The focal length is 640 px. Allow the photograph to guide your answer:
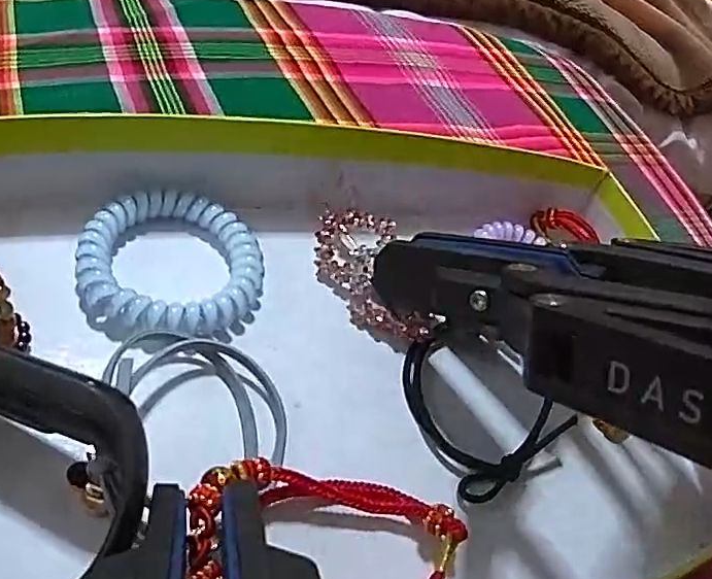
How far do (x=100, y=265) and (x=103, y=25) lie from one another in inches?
5.96

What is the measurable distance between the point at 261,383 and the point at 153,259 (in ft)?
0.160

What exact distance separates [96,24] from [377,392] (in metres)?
0.203

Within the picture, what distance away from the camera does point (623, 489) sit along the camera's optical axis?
186 mm

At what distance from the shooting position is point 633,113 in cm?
65.5

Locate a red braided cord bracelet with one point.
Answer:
[354,516]

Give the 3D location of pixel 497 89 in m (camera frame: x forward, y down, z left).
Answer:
(0.332, -0.109, -0.081)

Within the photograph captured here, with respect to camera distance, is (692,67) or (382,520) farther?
(692,67)

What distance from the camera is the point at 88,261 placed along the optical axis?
15.7 centimetres

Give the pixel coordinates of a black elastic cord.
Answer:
(458, 423)

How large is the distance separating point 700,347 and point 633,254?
0.249 ft

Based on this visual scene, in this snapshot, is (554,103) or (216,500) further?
(554,103)

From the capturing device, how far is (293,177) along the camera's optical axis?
0.650 ft

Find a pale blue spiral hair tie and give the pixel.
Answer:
[171,276]

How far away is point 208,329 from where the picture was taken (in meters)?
0.160

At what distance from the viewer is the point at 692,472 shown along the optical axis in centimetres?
20.4

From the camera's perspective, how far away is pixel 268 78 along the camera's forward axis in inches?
10.24

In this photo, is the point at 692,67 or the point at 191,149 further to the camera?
the point at 692,67

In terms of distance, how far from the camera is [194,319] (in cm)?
15.7

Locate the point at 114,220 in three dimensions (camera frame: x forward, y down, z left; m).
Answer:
(0.169, -0.020, 0.067)
